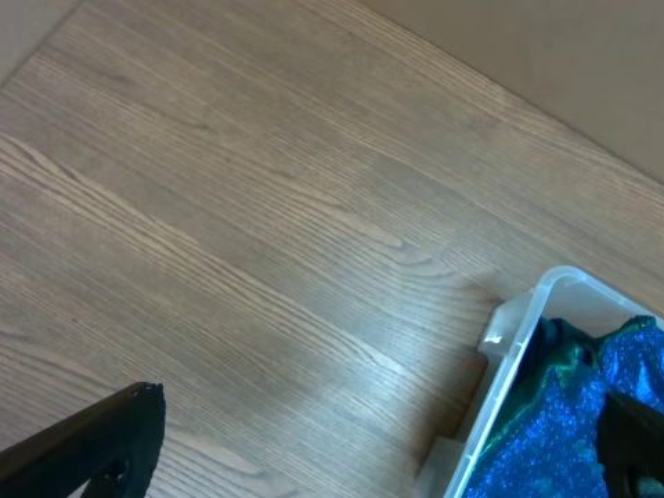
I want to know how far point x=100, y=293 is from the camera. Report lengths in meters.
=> It's about 0.492 meters away.
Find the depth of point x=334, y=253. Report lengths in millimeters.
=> 514 millimeters or so.
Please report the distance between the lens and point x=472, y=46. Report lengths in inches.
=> It's 21.5 inches away.
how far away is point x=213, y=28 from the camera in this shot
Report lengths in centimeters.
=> Roughly 56.6 centimeters from the viewpoint.
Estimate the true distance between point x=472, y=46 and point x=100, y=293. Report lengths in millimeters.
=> Somewhere around 516 millimeters.
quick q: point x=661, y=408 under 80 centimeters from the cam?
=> Yes
